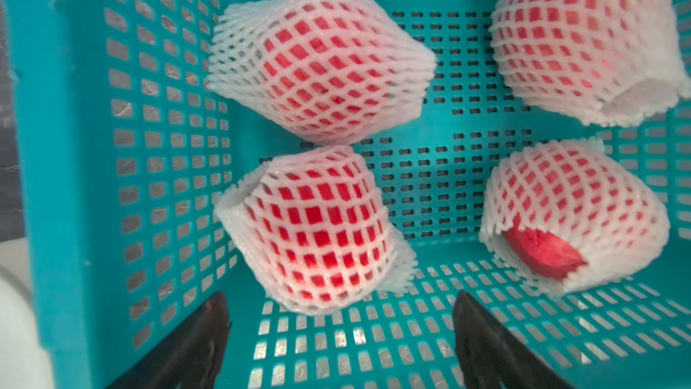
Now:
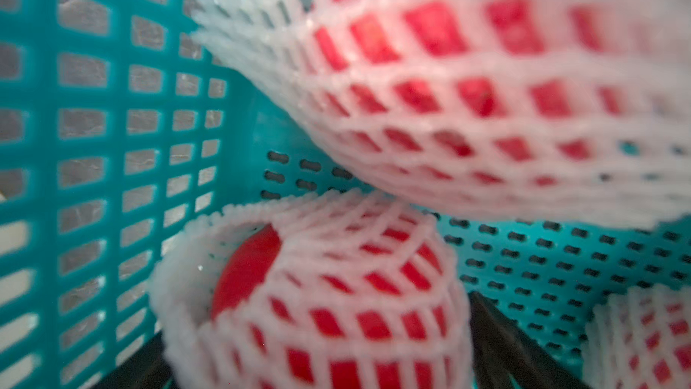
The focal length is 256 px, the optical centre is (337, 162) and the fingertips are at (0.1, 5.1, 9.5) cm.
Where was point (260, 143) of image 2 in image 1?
[251, 155]
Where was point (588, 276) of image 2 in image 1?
[475, 172]
